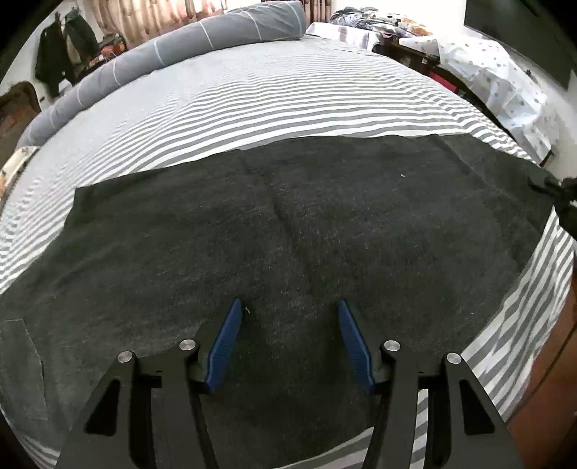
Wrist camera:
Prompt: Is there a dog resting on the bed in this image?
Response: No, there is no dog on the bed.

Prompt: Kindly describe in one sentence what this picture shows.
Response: A dark garment, apparently a pair of pants, lies spread across a striped sheet on a bed, with black gripper fingers bearing blue strips in the foreground.

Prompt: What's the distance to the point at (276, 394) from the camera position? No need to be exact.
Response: Approximately 4 inches

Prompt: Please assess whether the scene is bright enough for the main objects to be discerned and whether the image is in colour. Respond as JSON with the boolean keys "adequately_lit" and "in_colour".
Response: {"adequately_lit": true, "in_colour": true}

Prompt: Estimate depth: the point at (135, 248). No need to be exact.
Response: Approximately 5 inches

